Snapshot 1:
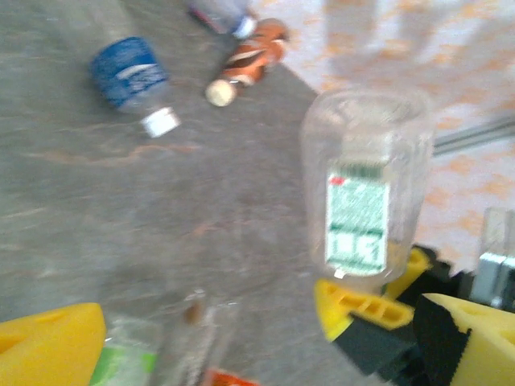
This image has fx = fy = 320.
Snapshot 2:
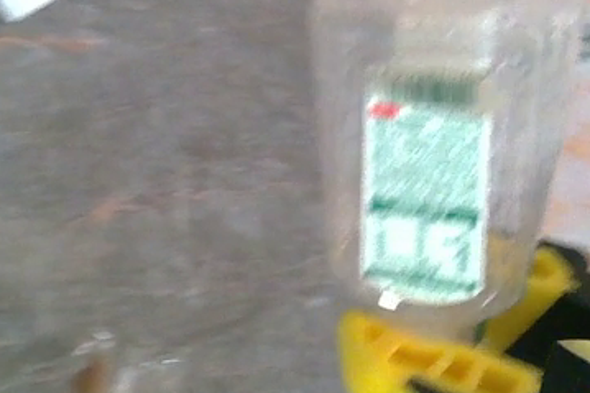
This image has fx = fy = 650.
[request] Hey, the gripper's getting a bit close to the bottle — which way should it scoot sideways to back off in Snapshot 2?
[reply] Left.
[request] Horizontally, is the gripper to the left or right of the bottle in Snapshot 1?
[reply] Left.
